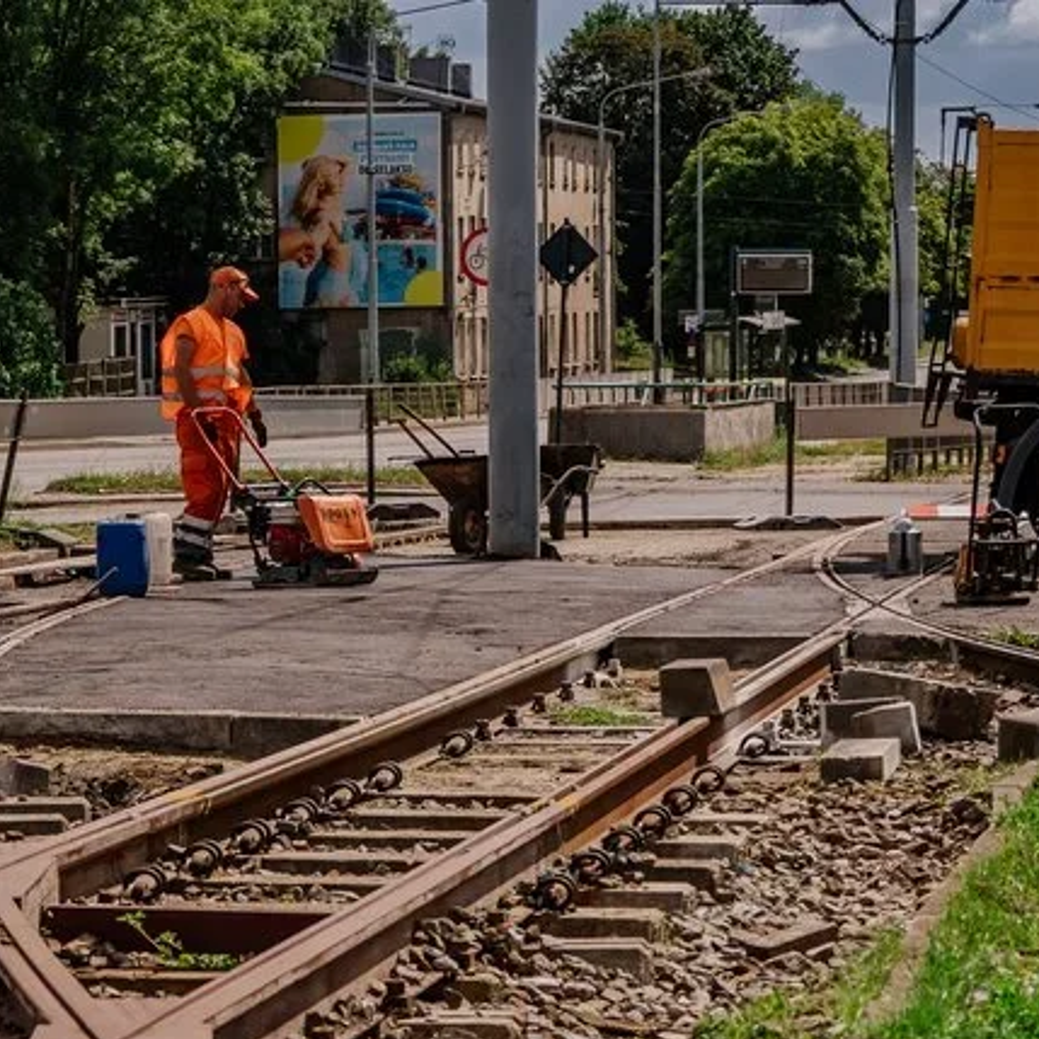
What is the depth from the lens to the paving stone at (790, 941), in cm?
882.8
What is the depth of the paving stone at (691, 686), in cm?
1344.1
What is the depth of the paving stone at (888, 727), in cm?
1326.6
